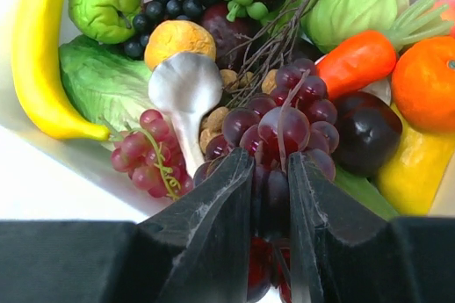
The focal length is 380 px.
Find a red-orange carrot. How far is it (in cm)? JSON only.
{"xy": [358, 62], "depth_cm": 29.7}
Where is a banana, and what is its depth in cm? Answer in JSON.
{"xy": [48, 108], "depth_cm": 32.5}
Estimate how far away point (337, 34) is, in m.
0.322
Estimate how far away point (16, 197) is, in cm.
42.8
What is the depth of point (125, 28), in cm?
36.5
